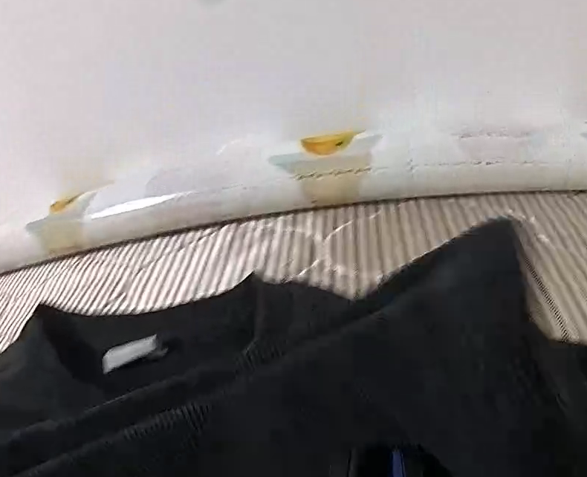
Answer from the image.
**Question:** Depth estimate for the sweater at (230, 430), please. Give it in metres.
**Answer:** That's 0.138 metres.

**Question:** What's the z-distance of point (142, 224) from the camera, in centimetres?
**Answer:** Point (142, 224) sits about 37.2 centimetres away.

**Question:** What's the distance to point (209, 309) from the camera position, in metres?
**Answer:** It's about 0.257 metres away.

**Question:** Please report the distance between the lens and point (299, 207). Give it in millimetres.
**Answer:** I'd say 358 millimetres.

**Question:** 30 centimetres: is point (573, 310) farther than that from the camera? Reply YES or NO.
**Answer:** NO.

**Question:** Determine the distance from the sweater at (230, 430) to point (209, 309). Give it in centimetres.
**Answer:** 12.3 centimetres or so.

